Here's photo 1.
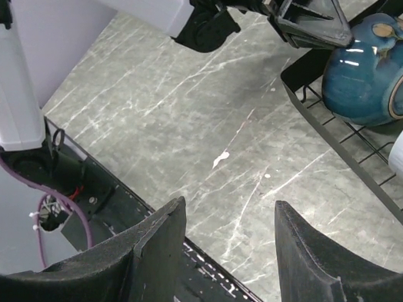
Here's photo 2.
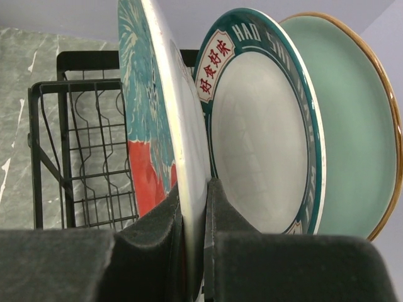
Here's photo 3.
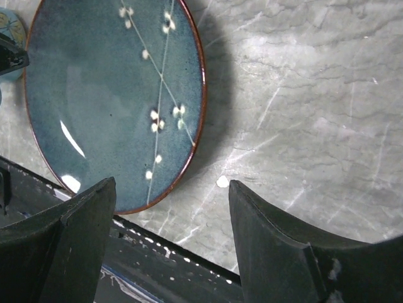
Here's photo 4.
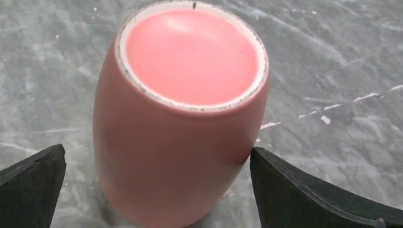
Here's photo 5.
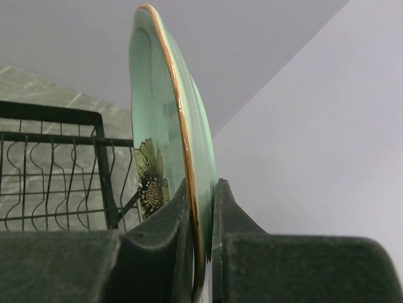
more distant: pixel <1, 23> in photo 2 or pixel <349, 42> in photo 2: pixel <1, 23> in photo 2
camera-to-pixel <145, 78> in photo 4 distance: 105 mm
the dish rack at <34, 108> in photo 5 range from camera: 543 mm
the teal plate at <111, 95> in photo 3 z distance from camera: 243 mm
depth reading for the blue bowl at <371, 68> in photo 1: 307 mm
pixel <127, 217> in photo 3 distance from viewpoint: 271 mm
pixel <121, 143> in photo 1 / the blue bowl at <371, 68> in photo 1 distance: 449 mm
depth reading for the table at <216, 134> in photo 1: 527 mm
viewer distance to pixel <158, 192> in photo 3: 211 mm
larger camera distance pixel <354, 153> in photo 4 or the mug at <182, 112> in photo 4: pixel <354, 153> in photo 4
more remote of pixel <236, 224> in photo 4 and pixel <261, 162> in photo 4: pixel <236, 224> in photo 4
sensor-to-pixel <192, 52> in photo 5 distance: 615 mm
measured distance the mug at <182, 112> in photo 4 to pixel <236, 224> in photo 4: 113 mm
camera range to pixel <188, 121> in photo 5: 112 mm
